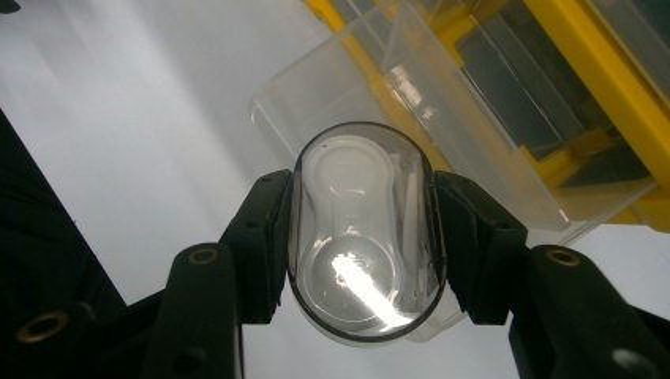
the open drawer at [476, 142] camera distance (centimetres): 22.4
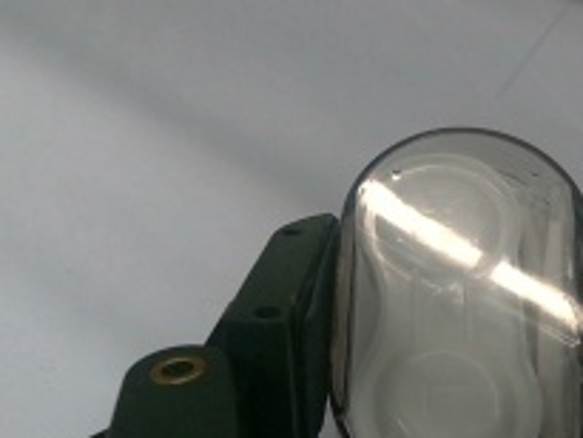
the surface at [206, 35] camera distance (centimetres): 18.8
